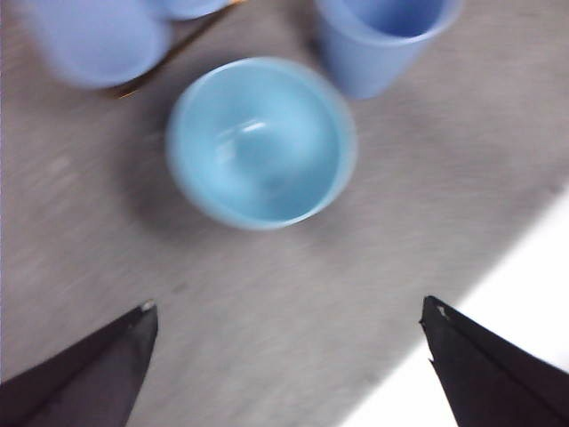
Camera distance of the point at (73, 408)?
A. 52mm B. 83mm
B
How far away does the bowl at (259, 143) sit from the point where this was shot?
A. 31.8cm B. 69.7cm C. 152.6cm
A
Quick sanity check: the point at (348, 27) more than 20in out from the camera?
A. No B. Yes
A
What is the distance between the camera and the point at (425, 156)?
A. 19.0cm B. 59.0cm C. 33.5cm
C
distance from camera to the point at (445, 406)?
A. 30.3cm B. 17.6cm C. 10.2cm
A
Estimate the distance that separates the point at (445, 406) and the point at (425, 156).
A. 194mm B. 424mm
A
